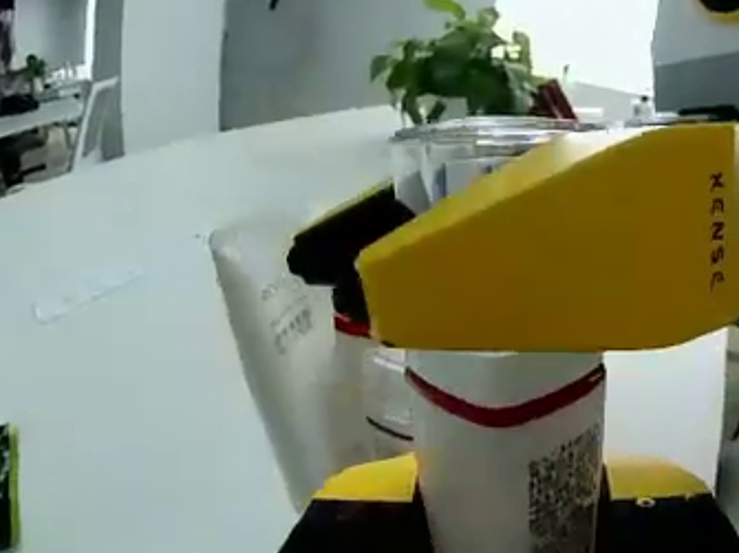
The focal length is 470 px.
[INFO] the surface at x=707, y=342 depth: 363 millimetres
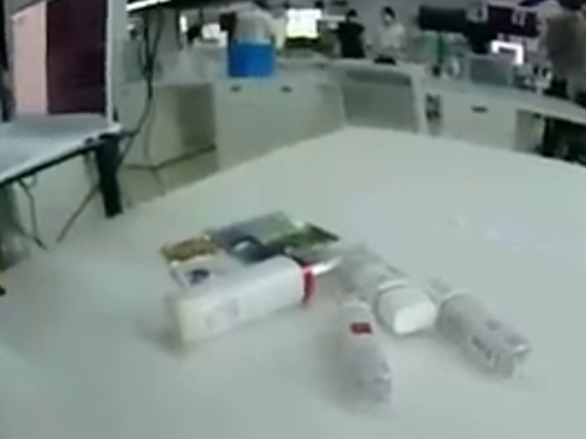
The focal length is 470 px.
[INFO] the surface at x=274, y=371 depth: 337 millimetres
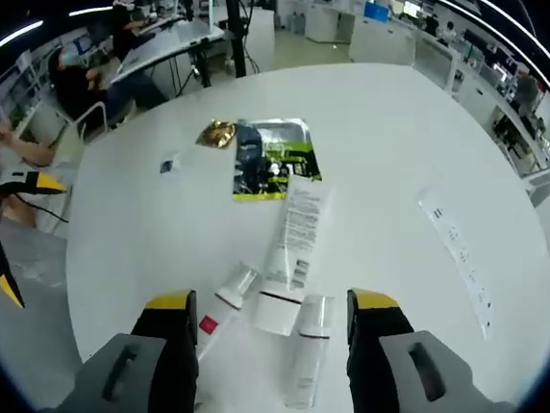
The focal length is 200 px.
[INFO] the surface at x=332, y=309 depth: 170 millimetres
